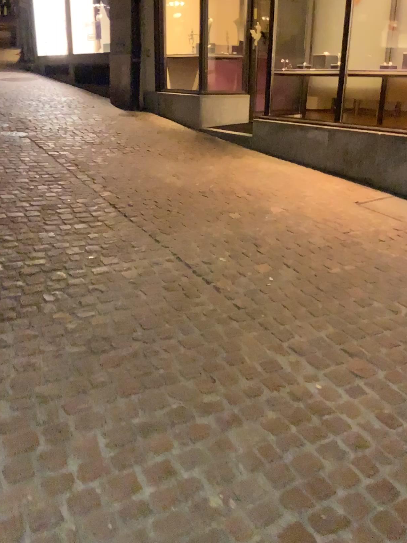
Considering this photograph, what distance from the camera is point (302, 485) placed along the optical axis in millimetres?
1660

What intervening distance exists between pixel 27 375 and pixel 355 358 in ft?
4.50

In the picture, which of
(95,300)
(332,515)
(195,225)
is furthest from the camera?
(195,225)

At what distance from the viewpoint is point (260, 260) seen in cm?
325

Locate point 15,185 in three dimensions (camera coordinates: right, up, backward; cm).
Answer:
(-153, 70, -430)

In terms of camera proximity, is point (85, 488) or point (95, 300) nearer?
point (85, 488)

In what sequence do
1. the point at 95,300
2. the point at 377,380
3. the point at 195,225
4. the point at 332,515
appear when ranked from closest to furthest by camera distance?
1. the point at 332,515
2. the point at 377,380
3. the point at 95,300
4. the point at 195,225

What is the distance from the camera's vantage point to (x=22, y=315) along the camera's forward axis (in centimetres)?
245

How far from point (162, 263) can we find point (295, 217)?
1341 mm

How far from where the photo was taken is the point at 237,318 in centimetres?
260

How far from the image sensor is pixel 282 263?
10.6 ft

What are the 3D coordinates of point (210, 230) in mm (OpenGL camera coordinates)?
(46, 284, -3678)

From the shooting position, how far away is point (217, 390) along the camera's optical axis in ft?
6.78

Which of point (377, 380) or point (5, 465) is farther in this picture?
point (377, 380)

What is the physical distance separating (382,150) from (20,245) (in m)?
3.41

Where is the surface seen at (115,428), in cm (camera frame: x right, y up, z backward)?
(-30, -54, -183)

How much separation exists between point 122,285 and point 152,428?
43.5 inches

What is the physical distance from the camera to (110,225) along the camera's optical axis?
3.64 metres

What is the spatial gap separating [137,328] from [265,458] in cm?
92

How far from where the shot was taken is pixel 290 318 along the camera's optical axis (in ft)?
8.62

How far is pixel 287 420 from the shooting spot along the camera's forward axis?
193 centimetres

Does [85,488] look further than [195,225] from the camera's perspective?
No

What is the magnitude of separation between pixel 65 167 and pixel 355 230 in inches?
105
